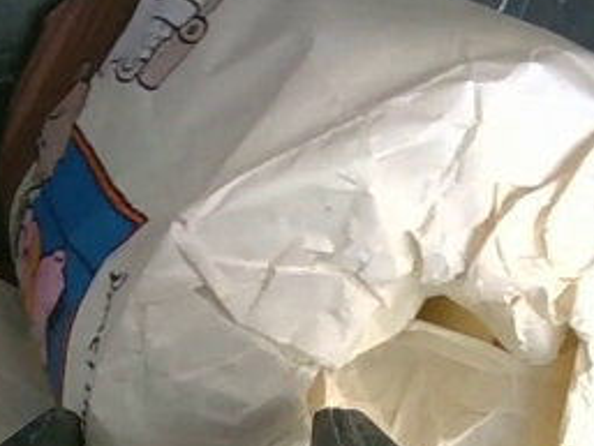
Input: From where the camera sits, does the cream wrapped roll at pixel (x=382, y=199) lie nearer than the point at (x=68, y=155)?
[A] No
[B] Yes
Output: B
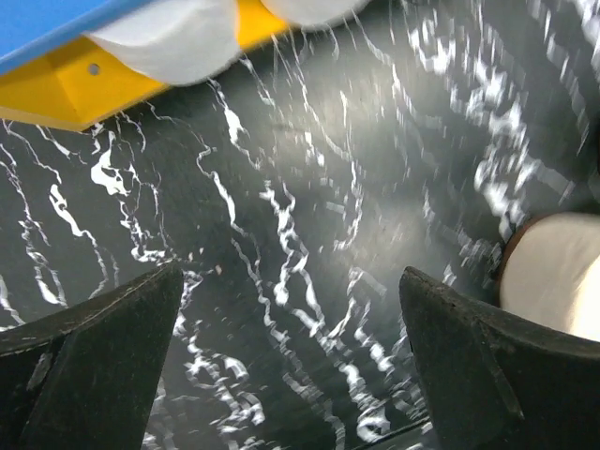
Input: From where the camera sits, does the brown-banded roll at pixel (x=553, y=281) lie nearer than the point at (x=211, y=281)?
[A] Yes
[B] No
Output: A
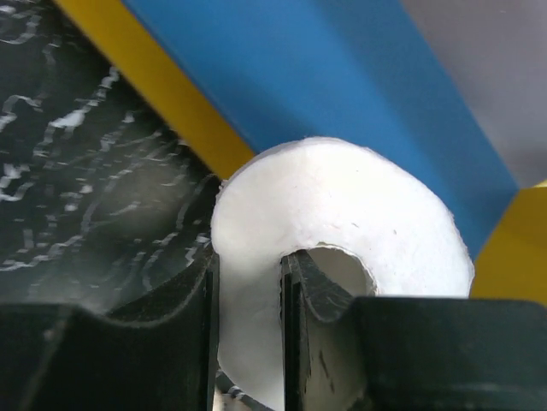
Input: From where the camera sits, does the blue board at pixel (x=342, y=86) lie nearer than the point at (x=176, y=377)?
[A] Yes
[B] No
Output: B
